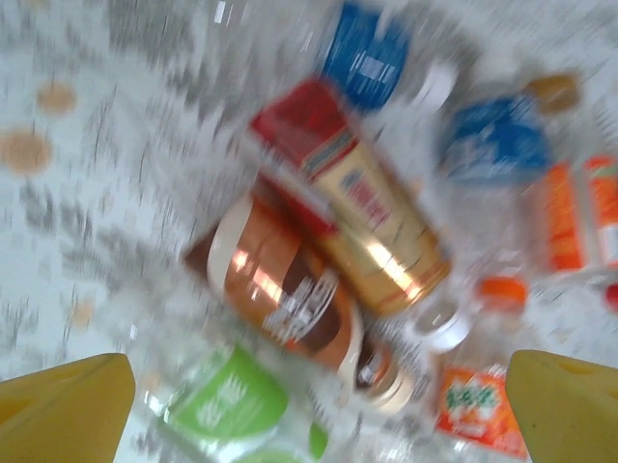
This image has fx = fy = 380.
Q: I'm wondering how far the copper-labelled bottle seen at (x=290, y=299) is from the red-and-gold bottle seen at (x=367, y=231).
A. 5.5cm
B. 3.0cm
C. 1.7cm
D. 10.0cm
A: A
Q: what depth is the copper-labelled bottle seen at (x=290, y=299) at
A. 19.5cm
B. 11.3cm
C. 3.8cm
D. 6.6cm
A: A
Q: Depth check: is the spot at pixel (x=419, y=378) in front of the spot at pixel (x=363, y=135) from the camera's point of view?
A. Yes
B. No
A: B
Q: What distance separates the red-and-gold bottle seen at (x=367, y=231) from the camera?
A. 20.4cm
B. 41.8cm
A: A
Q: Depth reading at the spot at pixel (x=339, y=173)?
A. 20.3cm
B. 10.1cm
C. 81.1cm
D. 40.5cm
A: A
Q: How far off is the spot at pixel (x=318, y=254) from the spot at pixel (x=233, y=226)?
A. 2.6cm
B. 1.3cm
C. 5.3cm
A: C
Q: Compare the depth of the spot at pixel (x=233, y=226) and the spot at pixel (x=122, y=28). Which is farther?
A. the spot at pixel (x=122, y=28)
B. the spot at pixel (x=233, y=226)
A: A
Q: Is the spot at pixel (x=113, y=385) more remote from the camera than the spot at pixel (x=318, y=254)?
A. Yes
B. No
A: B
